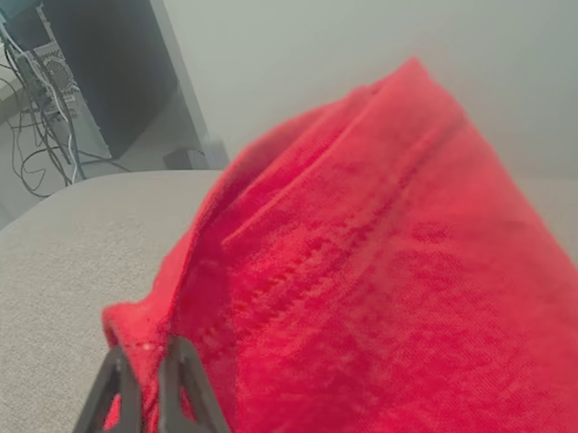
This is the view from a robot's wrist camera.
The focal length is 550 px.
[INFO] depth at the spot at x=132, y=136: 160.0cm
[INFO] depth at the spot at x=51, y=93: 137.7cm
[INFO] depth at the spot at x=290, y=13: 77.1cm
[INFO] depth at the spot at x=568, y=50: 64.4cm
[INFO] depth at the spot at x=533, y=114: 69.2cm
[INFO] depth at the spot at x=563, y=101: 67.0cm
